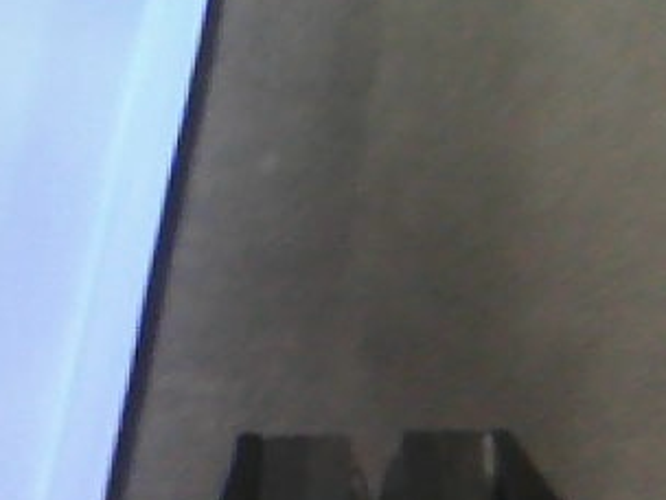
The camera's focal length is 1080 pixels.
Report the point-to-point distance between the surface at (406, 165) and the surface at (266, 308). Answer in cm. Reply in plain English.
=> The distance is about 6 cm.
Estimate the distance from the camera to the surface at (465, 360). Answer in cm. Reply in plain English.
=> Approximately 32 cm.
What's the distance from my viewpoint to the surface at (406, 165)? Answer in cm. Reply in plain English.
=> 33 cm or so.
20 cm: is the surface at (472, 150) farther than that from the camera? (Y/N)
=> Y
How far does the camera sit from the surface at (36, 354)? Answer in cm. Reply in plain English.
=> That's 32 cm.
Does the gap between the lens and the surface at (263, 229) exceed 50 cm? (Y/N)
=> N
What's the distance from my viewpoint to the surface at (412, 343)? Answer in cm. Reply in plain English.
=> I'd say 32 cm.
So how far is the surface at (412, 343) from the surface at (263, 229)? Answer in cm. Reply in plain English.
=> Best guess: 6 cm.
